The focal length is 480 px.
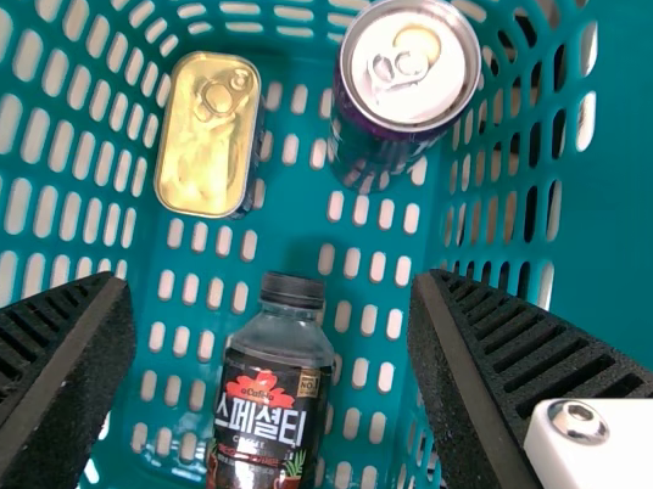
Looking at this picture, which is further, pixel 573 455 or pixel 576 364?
pixel 576 364

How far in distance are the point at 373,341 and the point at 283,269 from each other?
0.264 ft

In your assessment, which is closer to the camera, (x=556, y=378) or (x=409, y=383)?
(x=556, y=378)

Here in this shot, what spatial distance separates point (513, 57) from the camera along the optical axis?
244mm

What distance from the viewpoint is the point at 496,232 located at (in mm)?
242

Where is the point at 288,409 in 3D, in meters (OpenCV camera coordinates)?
(-0.021, 0.091, 0.262)

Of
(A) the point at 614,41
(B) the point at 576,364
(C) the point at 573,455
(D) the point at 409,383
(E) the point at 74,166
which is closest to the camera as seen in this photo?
(C) the point at 573,455

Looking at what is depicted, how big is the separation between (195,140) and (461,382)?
244 mm

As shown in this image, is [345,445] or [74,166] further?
[345,445]

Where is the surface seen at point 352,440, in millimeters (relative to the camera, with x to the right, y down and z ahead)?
(18, 137, 331)

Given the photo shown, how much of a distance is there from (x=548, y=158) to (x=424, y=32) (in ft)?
0.243

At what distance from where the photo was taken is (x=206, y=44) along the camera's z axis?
0.326 m

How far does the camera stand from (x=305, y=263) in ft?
1.102

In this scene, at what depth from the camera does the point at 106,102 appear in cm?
26.3

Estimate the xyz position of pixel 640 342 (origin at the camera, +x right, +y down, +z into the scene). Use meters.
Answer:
(0.089, 0.028, 0.139)

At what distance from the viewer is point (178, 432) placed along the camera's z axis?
331 millimetres

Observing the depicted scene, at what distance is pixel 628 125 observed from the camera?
0.520ft

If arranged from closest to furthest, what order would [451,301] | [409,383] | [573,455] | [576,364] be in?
[573,455] < [576,364] < [451,301] < [409,383]

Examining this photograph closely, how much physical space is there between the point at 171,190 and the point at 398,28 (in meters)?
0.165

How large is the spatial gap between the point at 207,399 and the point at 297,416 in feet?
0.321

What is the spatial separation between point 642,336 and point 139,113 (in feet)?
0.927

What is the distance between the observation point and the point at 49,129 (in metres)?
0.223

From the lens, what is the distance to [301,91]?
34.0 centimetres
